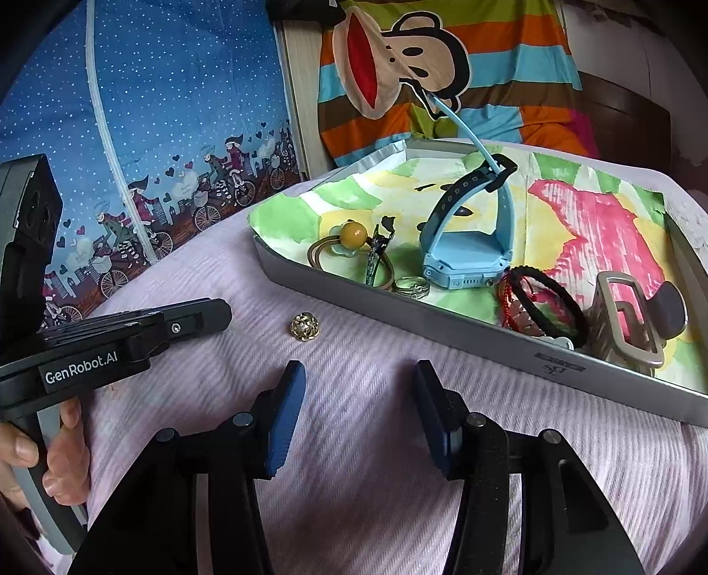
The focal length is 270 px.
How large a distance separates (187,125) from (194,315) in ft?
2.667

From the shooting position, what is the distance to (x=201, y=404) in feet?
0.362

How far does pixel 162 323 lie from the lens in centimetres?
9.8

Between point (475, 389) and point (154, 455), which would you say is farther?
point (475, 389)

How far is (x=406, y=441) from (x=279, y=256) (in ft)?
0.367

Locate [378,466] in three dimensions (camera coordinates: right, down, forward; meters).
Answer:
(0.009, 0.064, 0.089)

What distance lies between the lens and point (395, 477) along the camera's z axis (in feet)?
0.278

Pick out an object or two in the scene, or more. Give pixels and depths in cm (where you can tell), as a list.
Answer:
- matching gold earring (302, 327): 13.5 cm
- black hair band (544, 301)
- yellow bead (352, 233): 16.7 cm
- ring (412, 285)
- grey tray (443, 327): 10.9 cm
- blue watch (469, 248): 14.3 cm

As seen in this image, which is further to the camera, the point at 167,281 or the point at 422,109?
the point at 422,109

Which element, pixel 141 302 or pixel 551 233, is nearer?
pixel 141 302

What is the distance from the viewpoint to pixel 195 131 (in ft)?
1.979

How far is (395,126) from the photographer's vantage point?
96.2 cm

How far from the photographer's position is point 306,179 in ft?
3.999

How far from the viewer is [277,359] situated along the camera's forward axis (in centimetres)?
12.7

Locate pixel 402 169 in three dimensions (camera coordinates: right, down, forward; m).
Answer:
(0.053, -0.144, 0.278)

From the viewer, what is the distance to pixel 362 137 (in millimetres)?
1056

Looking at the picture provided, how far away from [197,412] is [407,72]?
1.370 metres

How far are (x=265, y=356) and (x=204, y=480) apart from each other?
0.228 ft
